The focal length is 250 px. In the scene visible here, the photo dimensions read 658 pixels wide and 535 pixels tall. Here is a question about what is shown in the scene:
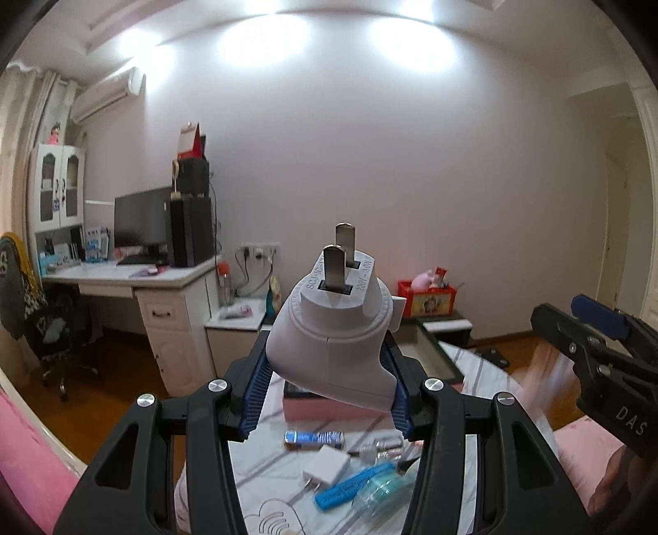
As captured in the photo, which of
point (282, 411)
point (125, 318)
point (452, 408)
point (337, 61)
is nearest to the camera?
point (452, 408)

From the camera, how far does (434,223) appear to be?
145.8cm

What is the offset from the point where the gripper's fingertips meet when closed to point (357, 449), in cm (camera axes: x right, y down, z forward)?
(4.6, 19.4, 13.4)

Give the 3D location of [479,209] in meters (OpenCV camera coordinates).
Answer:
(1.058, -0.414, 1.437)

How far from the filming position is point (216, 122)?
1.293 meters

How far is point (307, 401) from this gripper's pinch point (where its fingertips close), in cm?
23.6

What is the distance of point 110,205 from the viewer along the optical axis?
4.562 ft

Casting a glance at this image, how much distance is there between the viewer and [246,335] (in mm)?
1187

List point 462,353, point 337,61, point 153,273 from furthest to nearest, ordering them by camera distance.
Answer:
point 337,61
point 153,273
point 462,353

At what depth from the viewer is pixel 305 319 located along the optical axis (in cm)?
9.0

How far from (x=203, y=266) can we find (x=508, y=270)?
80.05 inches

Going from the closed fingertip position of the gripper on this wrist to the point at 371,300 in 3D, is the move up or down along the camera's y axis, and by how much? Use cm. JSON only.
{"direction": "up", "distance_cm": 2.4}

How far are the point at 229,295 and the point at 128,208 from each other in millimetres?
914

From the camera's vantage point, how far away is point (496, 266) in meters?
1.529

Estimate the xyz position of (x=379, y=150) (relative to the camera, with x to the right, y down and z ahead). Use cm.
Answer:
(33.8, -70.8, 135.6)

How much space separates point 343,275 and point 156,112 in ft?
6.584

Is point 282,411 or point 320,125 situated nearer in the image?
point 282,411

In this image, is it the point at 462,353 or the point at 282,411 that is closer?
the point at 282,411

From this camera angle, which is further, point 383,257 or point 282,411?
point 383,257

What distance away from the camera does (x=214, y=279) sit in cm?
134.7

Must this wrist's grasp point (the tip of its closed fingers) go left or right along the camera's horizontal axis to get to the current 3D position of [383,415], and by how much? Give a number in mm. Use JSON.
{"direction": "right", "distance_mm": 93}

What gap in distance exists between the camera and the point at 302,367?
0.090 meters

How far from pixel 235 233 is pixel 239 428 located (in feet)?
4.945

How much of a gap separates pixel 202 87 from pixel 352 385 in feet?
6.208

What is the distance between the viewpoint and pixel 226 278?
1.393 m

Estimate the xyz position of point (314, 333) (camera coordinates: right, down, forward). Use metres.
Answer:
(-0.003, 0.022, 0.087)

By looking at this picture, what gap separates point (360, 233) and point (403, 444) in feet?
4.215
